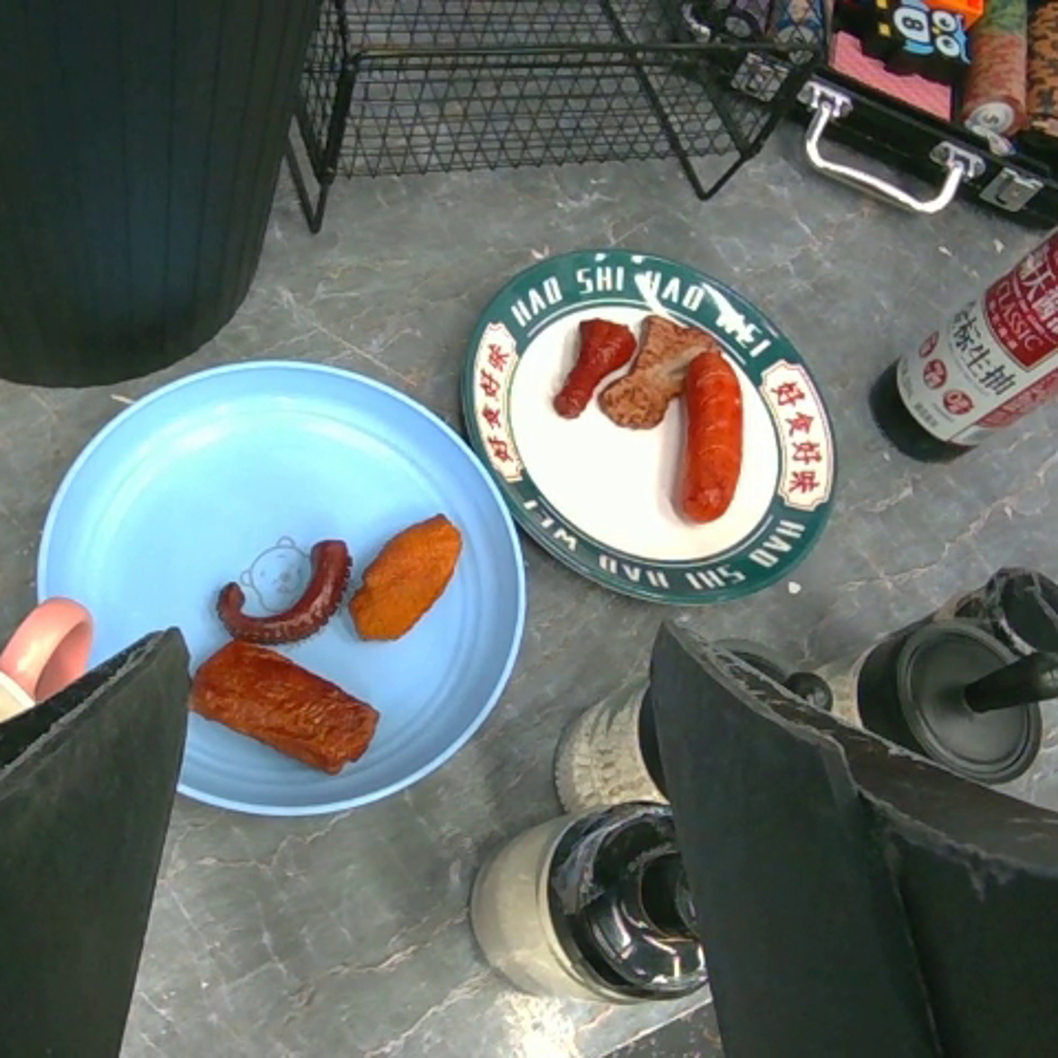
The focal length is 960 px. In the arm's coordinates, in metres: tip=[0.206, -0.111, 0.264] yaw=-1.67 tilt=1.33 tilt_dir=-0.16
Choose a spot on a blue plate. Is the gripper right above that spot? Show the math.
Blue plate: at (281, 578)
Spot straight below the gripper: (289, 850)
Gap right in the picture ≈ -0.010 m
Gap up in the picture ≈ 0.112 m
Picture right, in the arm's axes = (cos(yaw), sin(yaw)) = (cos(-1.67), sin(-1.67)) = (-0.099, -0.995)
Picture up, in the arm's axes = (-sin(yaw), cos(yaw)) = (0.995, -0.099)
Move = gap right × picture right + gap up × picture up = -0.010 × (-0.099, -0.995) + 0.112 × (0.995, -0.099) = (0.112, -0.001) m
Target = tip + move = (0.206, -0.111) + (0.112, -0.001) = (0.318, -0.112) m
Distance to move = √(0.112² + (-0.001)²) = 0.112 m
Lined up (within 0.02 m)? 0.112 ≥ 0.02, so no
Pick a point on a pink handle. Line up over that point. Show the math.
Pink handle: at (49, 642)
Spot straight below the gripper: (289, 850)
Gap right in the picture ≈ -0.085 m
Gap up in the picture ≈ 0.050 m
Picture right, in the arm's axes = (cos(yaw), sin(yaw)) = (cos(-1.67), sin(-1.67)) = (-0.099, -0.995)
Picture up, in the arm's axes = (-sin(yaw), cos(yaw)) = (0.995, -0.099)
Move = gap right × picture right + gap up × picture up = -0.085 × (-0.099, -0.995) + 0.050 × (0.995, -0.099) = (0.058, 0.080) m
Target = tip + move = (0.206, -0.111) + (0.058, 0.080) = (0.264, -0.031) m
Distance to move = √(0.058² + 0.080²) = 0.099 m
Already lined up (within 0.02 m)? 0.099 ≥ 0.02, so no
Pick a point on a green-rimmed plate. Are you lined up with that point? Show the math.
Green-rimmed plate: at (609, 486)
Spot straight below the gripper: (289, 850)
Gap right in the picture ≈ 0.147 m
Gap up in the picture ≈ 0.173 m
Picture right, in the arm's axes = (cos(yaw), sin(yaw)) = (cos(-1.67), sin(-1.67)) = (-0.099, -0.995)
Picture up, in the arm's axes = (-sin(yaw), cos(yaw)) = (0.995, -0.099)
Move = gap right × picture right + gap up × picture up = 0.147 × (-0.099, -0.995) + 0.173 × (0.995, -0.099) = (0.158, -0.163) m
Target = tip + move = (0.206, -0.111) + (0.158, -0.163) = (0.364, -0.274) m
Distance to move = √(0.158² + (-0.163)²) = 0.227 m
Lined up (within 0.02 m)? 0.227 ≥ 0.02, so no
